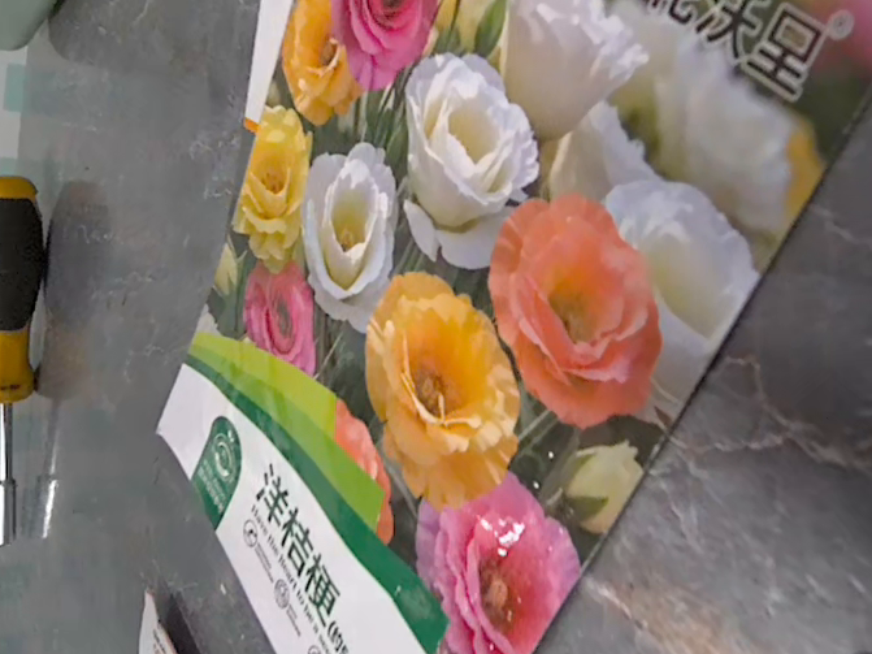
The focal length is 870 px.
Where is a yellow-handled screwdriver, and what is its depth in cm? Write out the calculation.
Position in the image: (11, 256)
Edge pixels: (9, 176), (9, 540)
Span in the image = 540 - 176 = 364 px
Physical span ≈ 18.8 cm
Distance = focal length · physical span / span in the image = 870 · 18.8 / 364 = 44.9 cm
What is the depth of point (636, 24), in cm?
12.3
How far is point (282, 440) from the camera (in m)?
0.196
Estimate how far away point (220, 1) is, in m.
0.261
